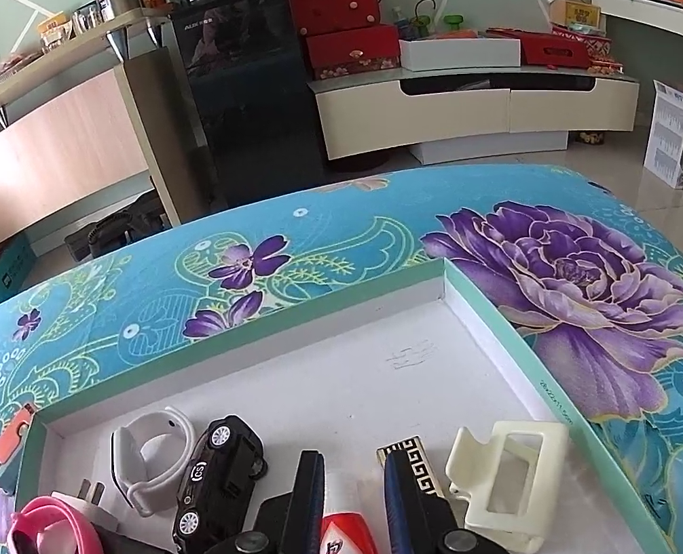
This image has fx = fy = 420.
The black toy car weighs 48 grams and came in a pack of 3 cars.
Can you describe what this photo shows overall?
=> A shallow box with a white inside and green edges sits on a bright blue floral cloth, holding small items such as a black toy car, a white band and a cream plastic piece. Two black gripper fingers reach in from the bottom of the view. Behind are a low cabinet with red and white boxes on top, a tall glossy black panel and a wooden counter.
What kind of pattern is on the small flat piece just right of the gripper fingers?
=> It has a black and pale geometric pattern of angular, maze-like lines.
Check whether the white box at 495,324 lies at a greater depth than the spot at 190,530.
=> Yes
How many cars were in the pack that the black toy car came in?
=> The pack had 3 cars.
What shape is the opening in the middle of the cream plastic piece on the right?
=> Rectangular
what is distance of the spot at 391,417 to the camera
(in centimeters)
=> 20.2 centimeters
